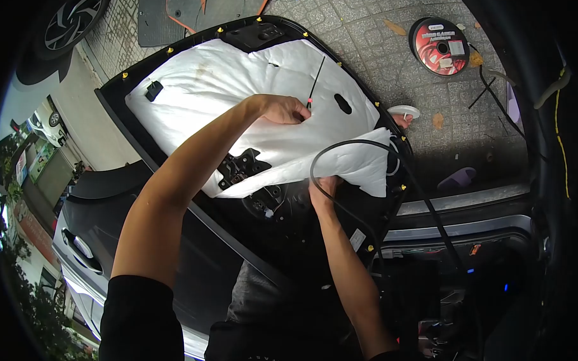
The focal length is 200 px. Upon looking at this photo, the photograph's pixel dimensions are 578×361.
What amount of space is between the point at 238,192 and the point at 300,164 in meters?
0.141

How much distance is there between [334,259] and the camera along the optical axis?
379 mm

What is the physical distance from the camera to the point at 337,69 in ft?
1.641

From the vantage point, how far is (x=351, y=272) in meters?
0.337

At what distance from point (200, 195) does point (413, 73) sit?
30.93 inches

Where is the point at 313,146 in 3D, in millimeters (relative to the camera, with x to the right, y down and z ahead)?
(50, -69, 393)

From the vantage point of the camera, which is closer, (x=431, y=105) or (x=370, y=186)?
(x=370, y=186)

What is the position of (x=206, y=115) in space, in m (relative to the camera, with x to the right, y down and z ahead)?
(-0.171, -0.134, 0.363)

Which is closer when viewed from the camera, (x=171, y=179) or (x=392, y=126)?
(x=171, y=179)

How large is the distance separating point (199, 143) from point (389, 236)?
0.765 metres

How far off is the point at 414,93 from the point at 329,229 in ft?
2.053

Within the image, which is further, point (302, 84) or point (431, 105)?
point (431, 105)

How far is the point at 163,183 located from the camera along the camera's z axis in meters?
0.184

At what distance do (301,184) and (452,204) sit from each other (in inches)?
23.35

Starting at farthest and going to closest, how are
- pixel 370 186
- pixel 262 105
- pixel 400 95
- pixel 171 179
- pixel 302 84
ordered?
pixel 400 95
pixel 370 186
pixel 302 84
pixel 262 105
pixel 171 179

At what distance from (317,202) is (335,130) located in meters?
0.166

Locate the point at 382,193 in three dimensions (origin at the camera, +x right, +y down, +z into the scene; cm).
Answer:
(27.6, 3.7, 53.3)

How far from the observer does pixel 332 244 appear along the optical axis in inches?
15.45

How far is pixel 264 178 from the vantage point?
14.12 inches

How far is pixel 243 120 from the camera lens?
29.3 cm

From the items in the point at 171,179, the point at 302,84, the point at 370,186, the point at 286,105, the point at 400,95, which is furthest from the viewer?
the point at 400,95

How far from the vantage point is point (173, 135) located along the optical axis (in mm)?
360

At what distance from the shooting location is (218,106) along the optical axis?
367 millimetres
